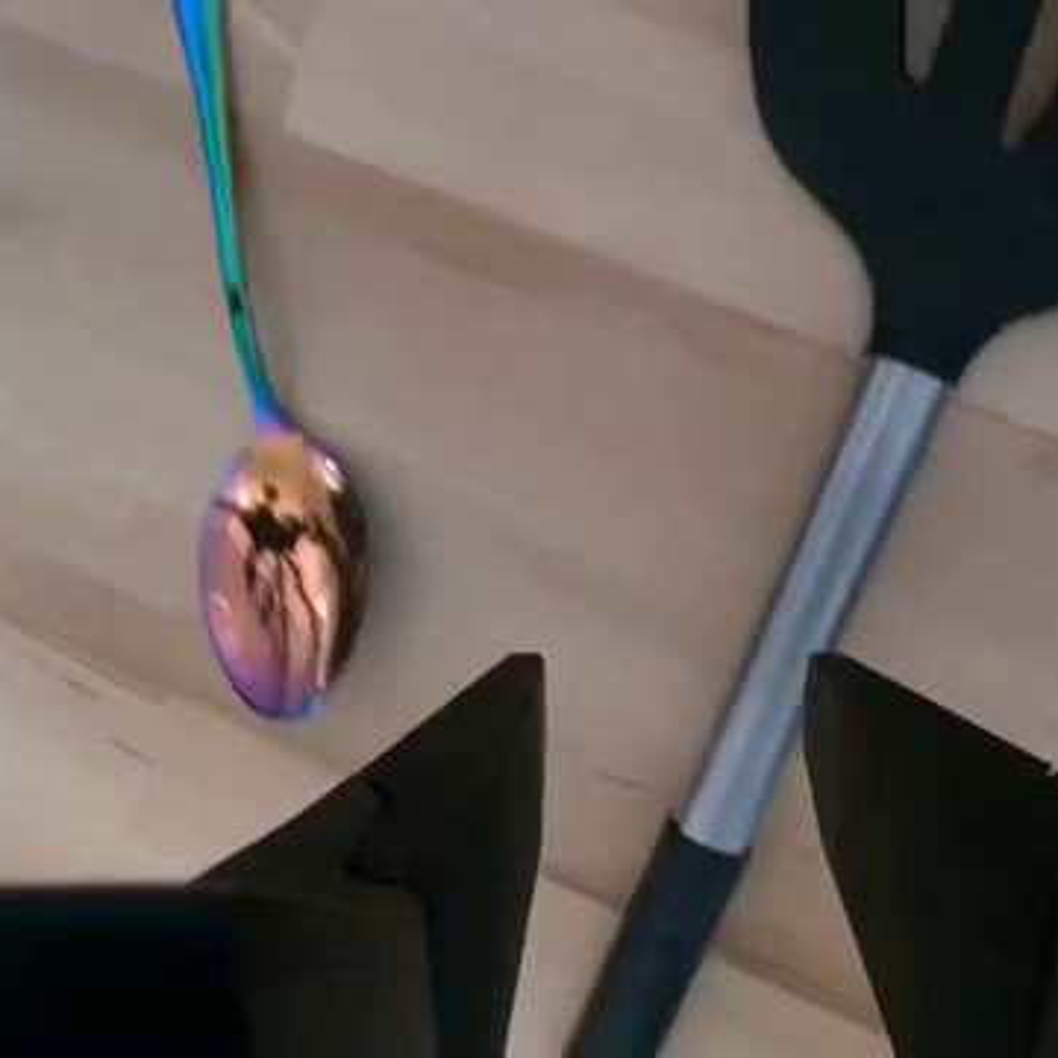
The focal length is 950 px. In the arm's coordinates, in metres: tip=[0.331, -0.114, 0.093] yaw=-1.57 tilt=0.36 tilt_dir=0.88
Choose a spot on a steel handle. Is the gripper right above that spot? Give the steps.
Steel handle: at (797, 621)
Spot straight below the gripper: (772, 570)
Offset right in the picture ~ 0.007 m
Offset up in the picture ~ -0.008 m
Picture right, in the arm's axes = (cos(yaw), sin(yaw)) = (cos(-1.57), sin(-1.57)) = (0.001, -1.000)
Picture up, in the arm's axes = (-sin(yaw), cos(yaw)) = (1.000, 0.001)
Move = offset right * picture right + offset up * picture up = 0.007 * (0.001, -1.000) + (-0.008) * (1.000, 0.001) = (-0.008, -0.007) m
Target = tip + move = (0.331, -0.114) + (-0.008, -0.007) = (0.323, -0.121) m
Length of the move = sqrt((-0.008)**2 + (-0.007)**2) = 0.011 m
Lined up (within 0.02 m)? 0.011 < 0.02, so yes
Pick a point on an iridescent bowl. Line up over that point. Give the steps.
Iridescent bowl: at (277, 574)
Spot straight below the gripper: (772, 570)
Offset right in the picture ~ -0.103 m
Offset up in the picture ~ -0.001 m
Picture right, in the arm's axes = (cos(yaw), sin(yaw)) = (cos(-1.57), sin(-1.57)) = (0.001, -1.000)
Picture up, in the arm's axes = (-sin(yaw), cos(yaw)) = (1.000, 0.001)
Move = offset right * picture right + offset up * picture up = -0.103 * (0.001, -1.000) + (-0.001) * (1.000, 0.001) = (-0.001, 0.103) m
Target = tip + move = (0.331, -0.114) + (-0.001, 0.103) = (0.330, -0.011) m
Length of the move = sqrt((-0.001)**2 + 0.103**2) = 0.103 m
Lined up already (within 0.02 m)? 0.103 >= 0.02, so no
